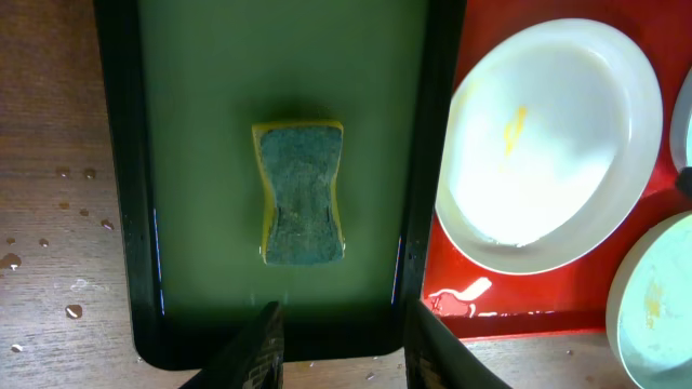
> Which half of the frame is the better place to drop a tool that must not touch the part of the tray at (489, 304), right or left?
left
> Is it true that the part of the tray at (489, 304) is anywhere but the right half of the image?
no
